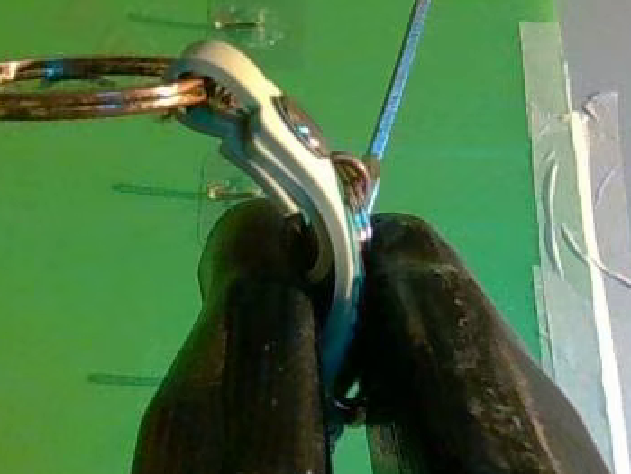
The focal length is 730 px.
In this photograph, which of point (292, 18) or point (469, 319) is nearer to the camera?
point (469, 319)

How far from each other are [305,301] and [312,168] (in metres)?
0.014

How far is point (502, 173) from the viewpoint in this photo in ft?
1.227

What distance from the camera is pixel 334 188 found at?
0.255ft

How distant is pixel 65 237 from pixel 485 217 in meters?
0.206

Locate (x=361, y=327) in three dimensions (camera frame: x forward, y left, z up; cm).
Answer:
(8.0, -0.5, -1.0)

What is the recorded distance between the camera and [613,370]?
362 mm

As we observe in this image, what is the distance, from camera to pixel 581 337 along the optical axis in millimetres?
361

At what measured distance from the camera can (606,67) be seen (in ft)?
1.423

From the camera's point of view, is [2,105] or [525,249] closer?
[2,105]

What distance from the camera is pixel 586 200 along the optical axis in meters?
0.394

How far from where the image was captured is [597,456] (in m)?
0.065

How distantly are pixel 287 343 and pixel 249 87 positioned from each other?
2.6 cm

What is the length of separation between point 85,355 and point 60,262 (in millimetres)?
48

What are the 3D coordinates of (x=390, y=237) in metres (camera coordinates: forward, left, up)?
(0.082, -0.008, 0.000)

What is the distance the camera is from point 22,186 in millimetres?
359

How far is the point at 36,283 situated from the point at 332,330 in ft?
0.964

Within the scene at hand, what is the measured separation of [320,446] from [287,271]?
20mm

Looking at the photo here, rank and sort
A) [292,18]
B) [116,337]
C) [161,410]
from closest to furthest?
[161,410] < [116,337] < [292,18]

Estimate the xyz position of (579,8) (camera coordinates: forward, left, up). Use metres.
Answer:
(0.443, -0.158, 0.138)

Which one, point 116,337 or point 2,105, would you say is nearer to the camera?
point 2,105

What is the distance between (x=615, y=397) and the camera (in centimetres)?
35.7

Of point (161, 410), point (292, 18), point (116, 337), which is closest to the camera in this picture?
point (161, 410)
